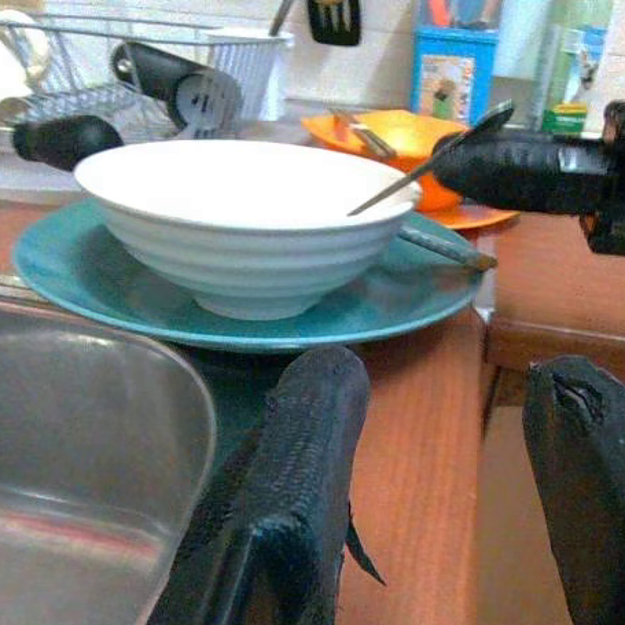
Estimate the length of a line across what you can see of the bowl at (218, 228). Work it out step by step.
True size ≈ 11.9 cm
Edges: (106, 222), (393, 238)
Size in the image = √((393 − 106)² + (238 − 222)²) = 287 px
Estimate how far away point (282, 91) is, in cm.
67.4
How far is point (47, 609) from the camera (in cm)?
31.2
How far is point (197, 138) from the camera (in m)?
0.560
